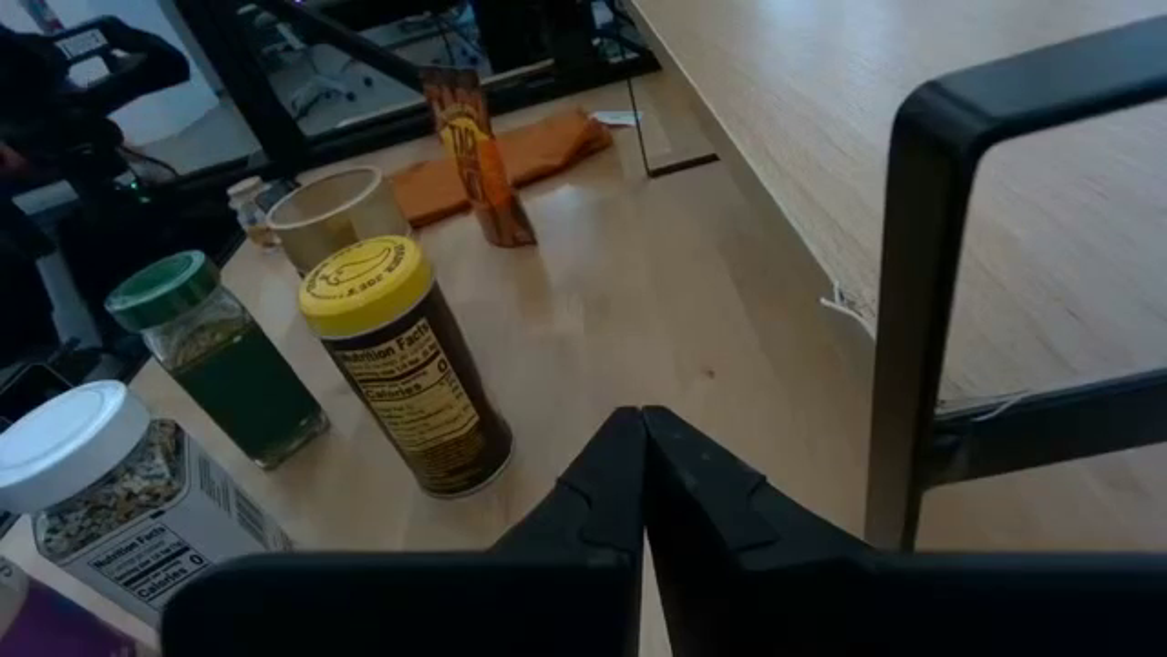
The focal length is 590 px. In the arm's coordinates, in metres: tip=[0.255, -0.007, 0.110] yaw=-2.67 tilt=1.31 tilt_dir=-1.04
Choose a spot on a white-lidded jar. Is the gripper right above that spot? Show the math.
White-lidded jar: pixel (139, 510)
Spot straight below the gripper: below the image
Error right in the image ≈ -0.172 m
Error up in the image ≈ 0.042 m
Image right, in the arm's axes = (cos(yaw), sin(yaw)) = (cos(-2.67), sin(-2.67)) = (-0.891, -0.454)
Image up, in the arm's axes = (-sin(yaw), cos(yaw)) = (0.454, -0.891)
Move = error right × image right + error up × image up = -0.172 × (-0.891, -0.454) + 0.042 × (0.454, -0.891) = (0.172, 0.041) m
Goal = tip + move = (0.255, -0.007) + (0.172, 0.041) = (0.427, 0.034) m
Length of the move = √(0.172² + 0.041²) = 0.177 m
Lined up (within 0.02 m)? 0.177 ≥ 0.02, so no
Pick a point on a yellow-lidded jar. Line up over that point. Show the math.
Yellow-lidded jar: pixel (374, 309)
Spot straight below the gripper: below the image
Error right in the image ≈ -0.091 m
Error up in the image ≈ 0.092 m
Image right, in the arm's axes = (cos(yaw), sin(yaw)) = (cos(-2.67), sin(-2.67)) = (-0.891, -0.454)
Image up, in the arm's axes = (-sin(yaw), cos(yaw)) = (0.454, -0.891)
Move = error right × image right + error up × image up = -0.091 × (-0.891, -0.454) + 0.092 × (0.454, -0.891) = (0.123, -0.041) m
Goal = tip + move = (0.255, -0.007) + (0.123, -0.041) = (0.378, -0.048) m
Length of the move = √(0.123² + (-0.041)²) = 0.130 m
Lined up to begin with (within 0.02 m)? 0.130 ≥ 0.02, so no
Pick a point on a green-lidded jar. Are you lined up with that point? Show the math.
Green-lidded jar: pixel (172, 303)
Spot straight below the gripper: below the image
Error right in the image ≈ -0.199 m
Error up in the image ≈ 0.133 m
Image right, in the arm's axes = (cos(yaw), sin(yaw)) = (cos(-2.67), sin(-2.67)) = (-0.891, -0.454)
Image up, in the arm's axes = (-sin(yaw), cos(yaw)) = (0.454, -0.891)
Move = error right × image right + error up × image up = -0.199 × (-0.891, -0.454) + 0.133 × (0.454, -0.891) = (0.238, -0.028) m
Goal = tip + move = (0.255, -0.007) + (0.238, -0.028) = (0.493, -0.035) m
Length of the move = √(0.238² + (-0.028)²) = 0.240 m
Lined up (within 0.02 m)? 0.240 ≥ 0.02, so no
